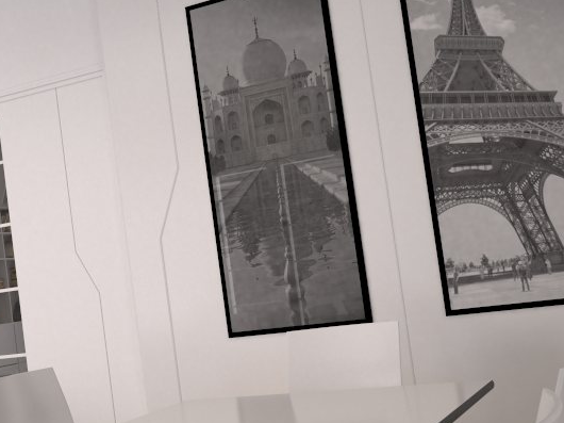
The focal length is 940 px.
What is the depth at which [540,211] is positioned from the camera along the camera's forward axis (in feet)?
14.3

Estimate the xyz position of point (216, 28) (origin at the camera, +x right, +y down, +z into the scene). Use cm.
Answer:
(-35, -96, 497)

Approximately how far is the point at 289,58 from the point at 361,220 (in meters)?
0.90

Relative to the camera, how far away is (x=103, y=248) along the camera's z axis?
17.8ft

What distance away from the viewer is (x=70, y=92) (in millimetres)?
5542

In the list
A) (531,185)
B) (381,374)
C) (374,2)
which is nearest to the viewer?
(381,374)

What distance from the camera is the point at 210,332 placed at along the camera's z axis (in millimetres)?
4991

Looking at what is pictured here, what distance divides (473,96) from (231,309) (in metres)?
1.61

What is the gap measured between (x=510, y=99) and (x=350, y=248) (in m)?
1.02

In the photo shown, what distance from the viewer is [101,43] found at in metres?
5.46

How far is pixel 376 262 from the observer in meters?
4.65

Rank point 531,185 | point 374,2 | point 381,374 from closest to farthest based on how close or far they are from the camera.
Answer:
point 381,374, point 531,185, point 374,2

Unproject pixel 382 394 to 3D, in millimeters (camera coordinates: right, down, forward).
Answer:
(339, 623, 3243)

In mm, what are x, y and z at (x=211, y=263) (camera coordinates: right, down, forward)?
(-376, 277, 4990)

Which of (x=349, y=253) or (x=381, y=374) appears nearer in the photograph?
(x=381, y=374)

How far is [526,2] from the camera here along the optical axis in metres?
4.38

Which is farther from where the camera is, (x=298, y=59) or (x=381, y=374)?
(x=298, y=59)

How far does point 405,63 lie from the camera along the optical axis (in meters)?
4.61

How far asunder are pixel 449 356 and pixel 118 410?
1.99 metres

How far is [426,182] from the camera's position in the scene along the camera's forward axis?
4565mm

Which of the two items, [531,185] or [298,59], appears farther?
[298,59]

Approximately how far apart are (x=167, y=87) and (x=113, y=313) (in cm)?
135

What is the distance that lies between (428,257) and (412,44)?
102 centimetres
